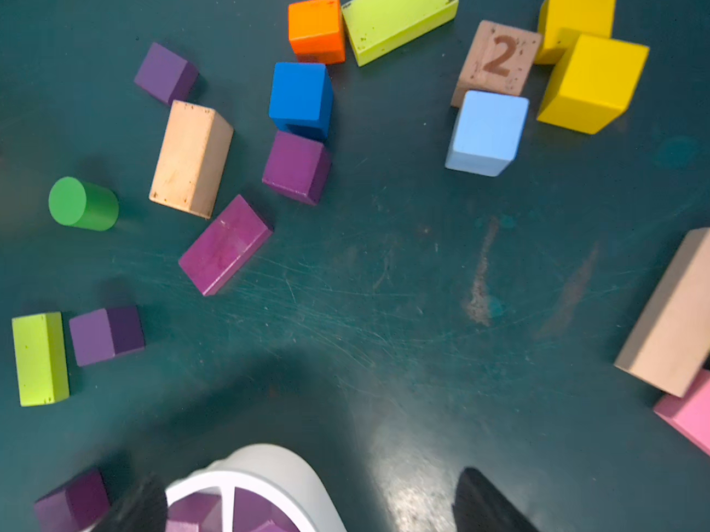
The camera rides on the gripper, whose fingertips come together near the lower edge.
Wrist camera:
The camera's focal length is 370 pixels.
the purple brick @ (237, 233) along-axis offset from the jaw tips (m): 0.156
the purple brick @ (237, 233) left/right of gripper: left
